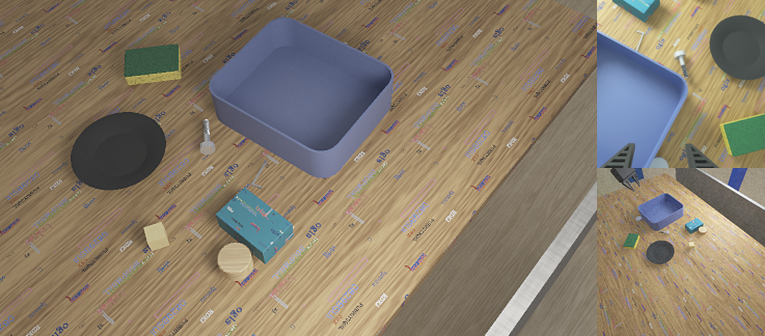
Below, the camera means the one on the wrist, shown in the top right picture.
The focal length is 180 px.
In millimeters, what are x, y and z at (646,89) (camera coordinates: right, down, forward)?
(-72, 11, 375)

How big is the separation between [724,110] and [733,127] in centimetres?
4.3

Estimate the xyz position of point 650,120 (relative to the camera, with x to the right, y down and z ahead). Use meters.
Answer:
(-0.062, 0.074, 0.363)

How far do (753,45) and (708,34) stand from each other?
0.336 feet

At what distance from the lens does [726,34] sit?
1.394 feet

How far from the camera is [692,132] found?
0.373 m

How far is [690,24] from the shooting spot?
0.424 metres

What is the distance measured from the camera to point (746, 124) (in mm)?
364

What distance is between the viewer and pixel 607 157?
13.22 inches

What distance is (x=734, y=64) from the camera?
413 millimetres

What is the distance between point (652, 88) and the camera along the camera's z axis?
0.377m

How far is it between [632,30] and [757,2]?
0.305m

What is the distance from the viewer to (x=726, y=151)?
0.374m

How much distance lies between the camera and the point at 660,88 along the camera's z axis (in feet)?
1.247

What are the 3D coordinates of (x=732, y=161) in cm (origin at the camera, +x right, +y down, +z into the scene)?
(10.0, 15.1, 37.2)
